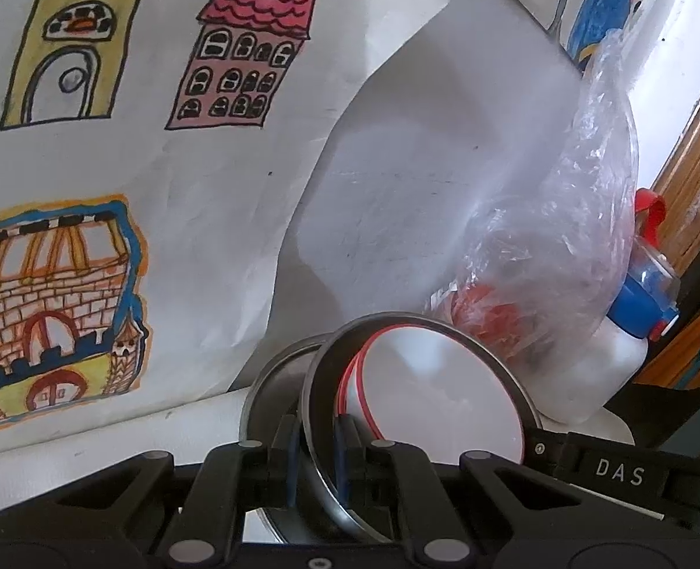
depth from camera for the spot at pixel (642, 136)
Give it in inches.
~13.4 inches
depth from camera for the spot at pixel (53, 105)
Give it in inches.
~3.5 inches
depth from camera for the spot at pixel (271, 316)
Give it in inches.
~8.5 inches
